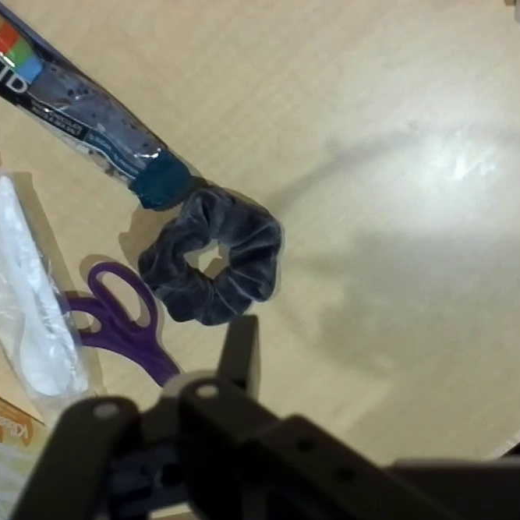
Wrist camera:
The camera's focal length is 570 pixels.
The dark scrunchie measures nine centimetres across.
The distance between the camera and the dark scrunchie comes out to forty centimetres.
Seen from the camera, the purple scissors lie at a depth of forty-three centimetres.
